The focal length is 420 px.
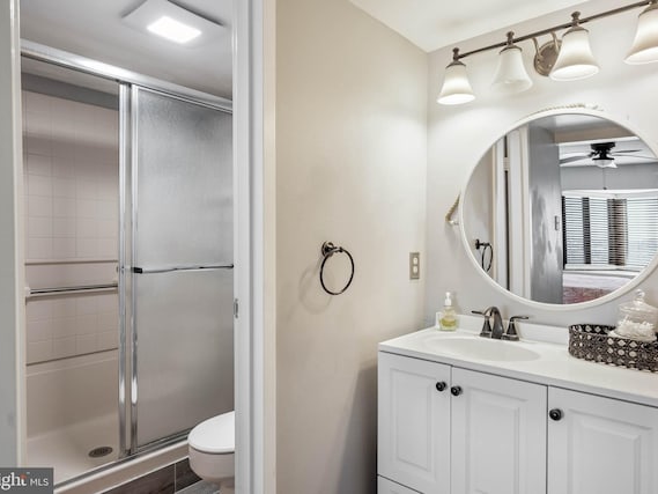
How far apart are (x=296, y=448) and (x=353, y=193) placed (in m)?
0.98

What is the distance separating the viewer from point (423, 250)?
2.11m

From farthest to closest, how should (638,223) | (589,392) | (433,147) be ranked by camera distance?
1. (433,147)
2. (638,223)
3. (589,392)

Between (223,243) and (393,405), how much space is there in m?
1.42

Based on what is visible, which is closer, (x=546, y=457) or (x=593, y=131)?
(x=546, y=457)

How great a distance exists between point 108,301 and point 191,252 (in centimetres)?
90

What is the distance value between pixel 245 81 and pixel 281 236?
53 centimetres

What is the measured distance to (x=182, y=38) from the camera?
2.07 m

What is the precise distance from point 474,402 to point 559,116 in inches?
47.5

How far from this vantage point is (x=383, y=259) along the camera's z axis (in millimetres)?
1861

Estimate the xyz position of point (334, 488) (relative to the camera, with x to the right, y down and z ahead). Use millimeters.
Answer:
(24, 947, 1634)

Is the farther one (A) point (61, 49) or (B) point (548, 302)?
(A) point (61, 49)

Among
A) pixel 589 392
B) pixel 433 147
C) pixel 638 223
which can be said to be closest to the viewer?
pixel 589 392

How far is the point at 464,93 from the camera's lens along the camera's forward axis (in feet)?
5.97

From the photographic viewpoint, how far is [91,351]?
2.79 meters

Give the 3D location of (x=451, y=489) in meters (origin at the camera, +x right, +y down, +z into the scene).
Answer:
(0.44, 0.86, 1.46)

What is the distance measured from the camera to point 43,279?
2.60 meters

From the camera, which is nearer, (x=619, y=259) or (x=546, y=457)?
(x=546, y=457)

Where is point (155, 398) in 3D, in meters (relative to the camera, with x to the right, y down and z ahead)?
(-0.94, 0.82, 2.30)

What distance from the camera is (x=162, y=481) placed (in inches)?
83.4

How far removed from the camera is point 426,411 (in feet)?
5.02

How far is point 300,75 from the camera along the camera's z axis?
4.88ft

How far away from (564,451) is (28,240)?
2.88 metres
